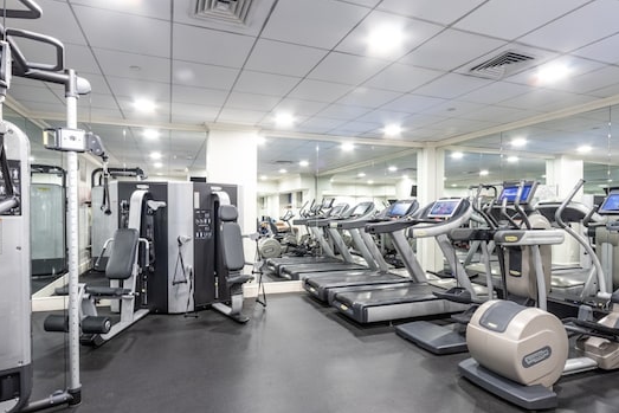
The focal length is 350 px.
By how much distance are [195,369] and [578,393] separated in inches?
121

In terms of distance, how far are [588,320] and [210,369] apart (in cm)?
343

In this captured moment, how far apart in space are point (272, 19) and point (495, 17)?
69.2 inches

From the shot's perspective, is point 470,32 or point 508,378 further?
point 470,32

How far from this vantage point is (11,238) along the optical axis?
2172mm

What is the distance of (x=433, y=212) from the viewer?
4.45 meters

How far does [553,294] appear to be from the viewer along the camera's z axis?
4908 millimetres

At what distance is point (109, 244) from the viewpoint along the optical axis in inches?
177

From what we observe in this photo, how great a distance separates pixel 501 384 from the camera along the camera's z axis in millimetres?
2613

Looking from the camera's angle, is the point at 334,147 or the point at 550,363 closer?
the point at 550,363

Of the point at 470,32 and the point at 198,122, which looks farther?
the point at 198,122

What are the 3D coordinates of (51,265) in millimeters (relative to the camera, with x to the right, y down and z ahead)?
(-4766, 1092, 6325)

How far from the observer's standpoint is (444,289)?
4.87 metres

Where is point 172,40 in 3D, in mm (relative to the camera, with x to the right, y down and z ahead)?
(-1247, -1497, 3177)

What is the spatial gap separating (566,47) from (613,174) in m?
4.97

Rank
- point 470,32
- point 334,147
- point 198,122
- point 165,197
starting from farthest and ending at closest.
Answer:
point 334,147
point 198,122
point 165,197
point 470,32

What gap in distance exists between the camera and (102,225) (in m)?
7.32

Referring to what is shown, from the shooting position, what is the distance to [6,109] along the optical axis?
4705mm

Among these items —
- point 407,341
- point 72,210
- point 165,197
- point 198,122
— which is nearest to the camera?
point 72,210

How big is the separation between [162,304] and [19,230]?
2803mm

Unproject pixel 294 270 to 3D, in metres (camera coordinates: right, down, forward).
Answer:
(-0.31, 1.23, 6.74)

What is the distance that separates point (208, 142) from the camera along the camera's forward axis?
240 inches

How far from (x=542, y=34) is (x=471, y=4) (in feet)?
3.12
